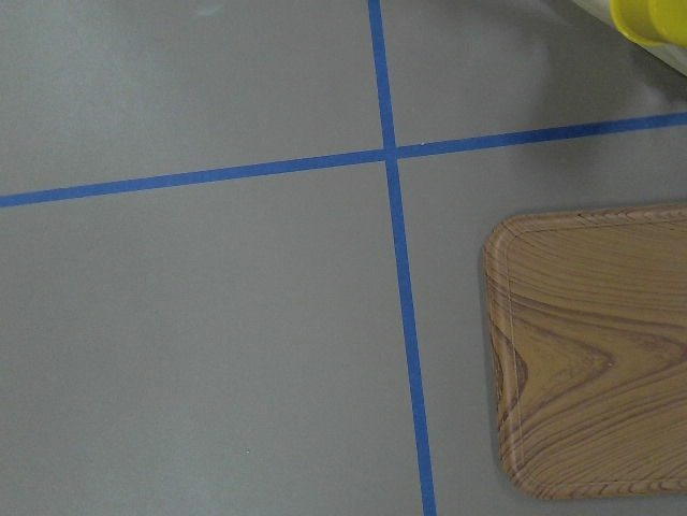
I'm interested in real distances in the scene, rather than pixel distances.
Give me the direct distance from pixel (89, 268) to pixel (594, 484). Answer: roughly 44.1 cm
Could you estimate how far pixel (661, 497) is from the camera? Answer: roughly 38.3 cm
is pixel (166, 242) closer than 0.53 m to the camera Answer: yes
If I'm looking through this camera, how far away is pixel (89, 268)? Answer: roughly 42.7 cm
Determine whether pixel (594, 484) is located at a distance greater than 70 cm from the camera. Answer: no
